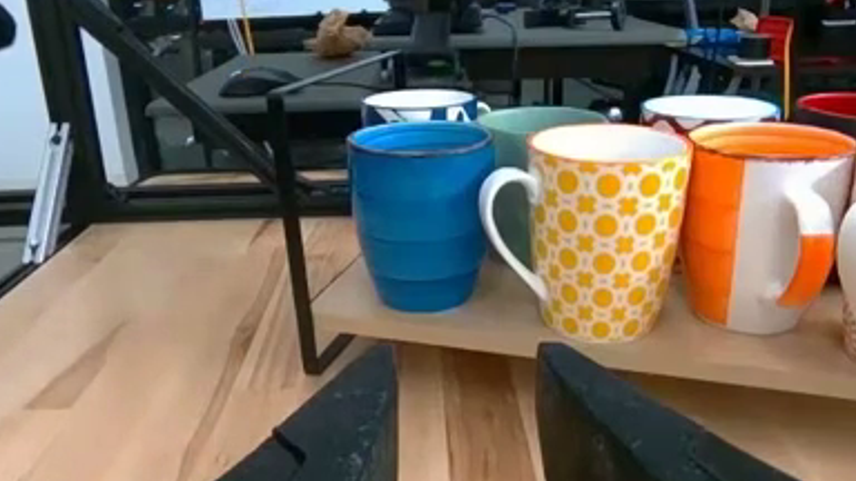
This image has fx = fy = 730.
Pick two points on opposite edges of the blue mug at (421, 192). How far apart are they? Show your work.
Actual span ≈ 11.9 cm
Endpoints: (421, 123), (421, 310)
Span in the image = 310 − 123 = 187 px
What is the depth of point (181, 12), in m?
2.984
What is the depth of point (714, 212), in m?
0.374
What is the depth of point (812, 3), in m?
2.178
